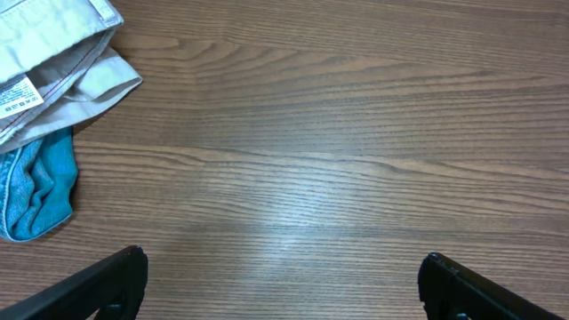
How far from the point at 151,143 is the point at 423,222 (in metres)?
0.280

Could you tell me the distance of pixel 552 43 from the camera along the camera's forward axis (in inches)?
14.80

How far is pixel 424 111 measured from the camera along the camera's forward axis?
0.325 meters

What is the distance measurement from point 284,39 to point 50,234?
297 millimetres

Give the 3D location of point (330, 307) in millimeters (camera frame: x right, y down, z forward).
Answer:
(40, 132, 259)

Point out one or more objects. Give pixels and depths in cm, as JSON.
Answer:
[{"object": "trousers", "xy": [49, 53], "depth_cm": 21.3}]

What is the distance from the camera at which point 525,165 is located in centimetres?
32.2

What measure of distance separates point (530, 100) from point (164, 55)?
430mm

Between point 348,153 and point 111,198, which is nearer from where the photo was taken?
point 111,198

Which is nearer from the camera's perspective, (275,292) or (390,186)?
(275,292)

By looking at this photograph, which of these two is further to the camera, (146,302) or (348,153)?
(348,153)

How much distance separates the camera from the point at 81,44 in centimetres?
24.5

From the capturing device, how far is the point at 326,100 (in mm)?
314

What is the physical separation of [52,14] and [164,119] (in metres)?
0.114

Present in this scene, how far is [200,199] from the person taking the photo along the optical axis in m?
0.270

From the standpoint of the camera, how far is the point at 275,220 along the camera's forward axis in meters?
0.273

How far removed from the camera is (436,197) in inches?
11.77

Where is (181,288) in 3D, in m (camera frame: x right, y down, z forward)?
(-0.090, 0.111, 0.249)
